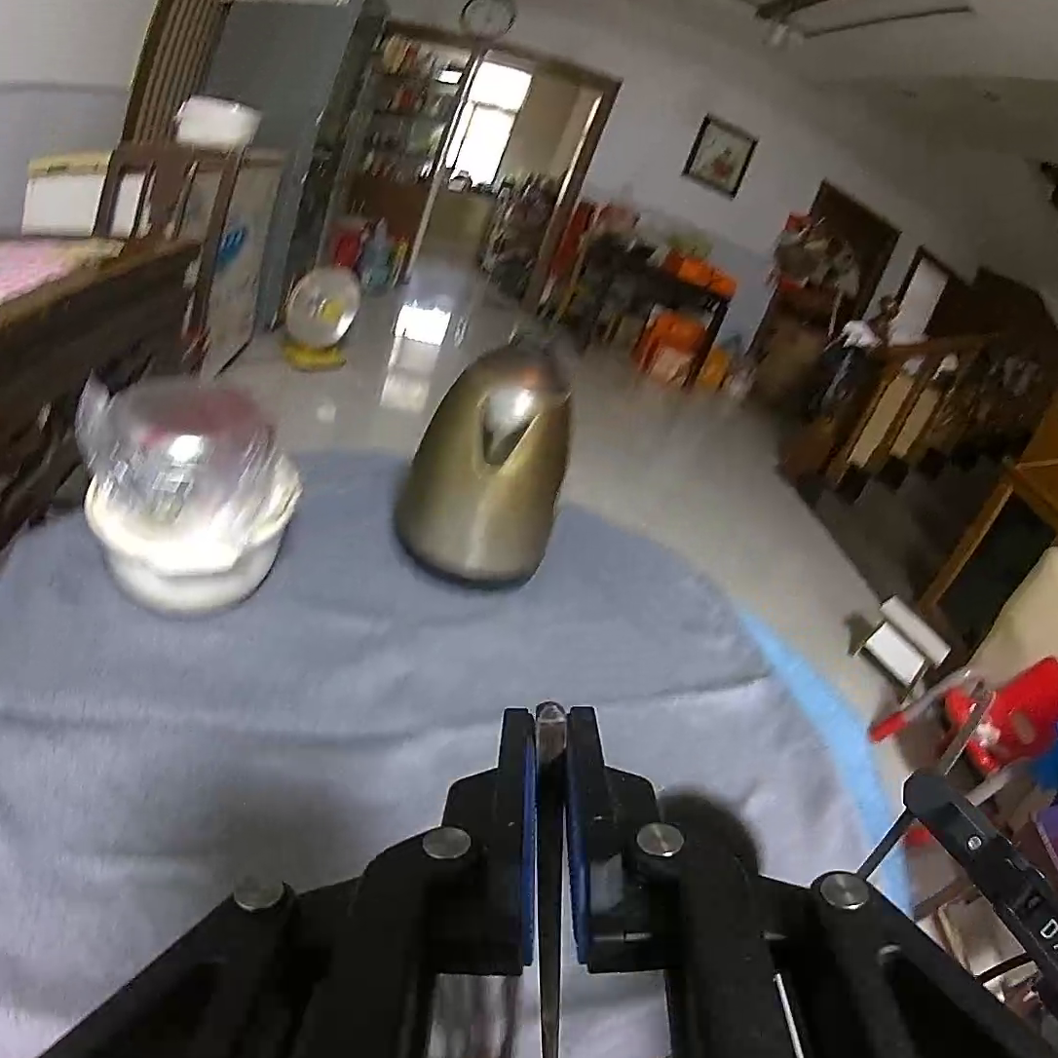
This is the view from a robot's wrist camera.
1. Please work out how wide the metal kettle located at <482, 485> is.
[a] 131 mm
[b] 13 mm
[c] 60 mm
[d] 27 mm
a
2. Looking at this picture, how long is the metal kettle located at <482, 485>?
[a] 950 mm
[b] 216 mm
[c] 453 mm
b
3. How far off is the metal kettle located at <482, 485> from whoever took this picture?
[a] 239 mm
[b] 500 mm
b
